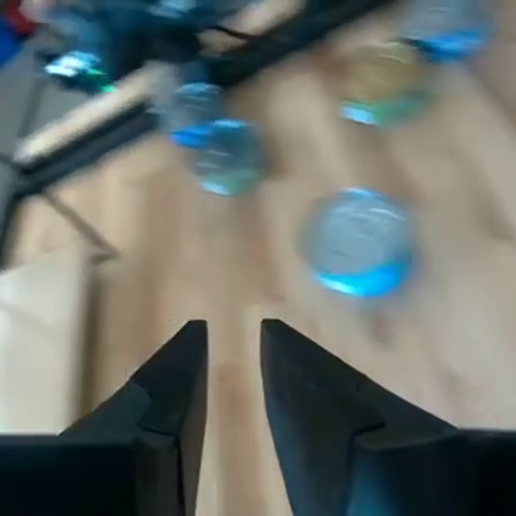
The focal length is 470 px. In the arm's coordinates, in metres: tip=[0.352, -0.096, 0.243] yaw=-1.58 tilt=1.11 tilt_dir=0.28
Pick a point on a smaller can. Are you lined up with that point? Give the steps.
Smaller can: pixel (360, 227)
Going straight down, the gripper lands: below the picture
Gap right in the picture: about 0.017 m
Gap up in the picture: about 0.207 m
Picture right, in the arm's axes = (cos(yaw), sin(yaw)) = (cos(-1.58), sin(-1.58)) = (-0.009, -1.000)
Picture up, in the arm's axes = (-sin(yaw), cos(yaw)) = (1.000, -0.009)
Move = gap right * picture right + gap up * picture up = 0.017 * (-0.009, -1.000) + 0.207 * (1.000, -0.009) = (0.207, -0.019) m
Goal = tip + move = (0.352, -0.096) + (0.207, -0.019) = (0.559, -0.115) m
Length of the move = sqrt(0.207^2 + (-0.019)^2) = 0.208 m
Lined up (within 0.02 m)? 0.208 >= 0.02, so no
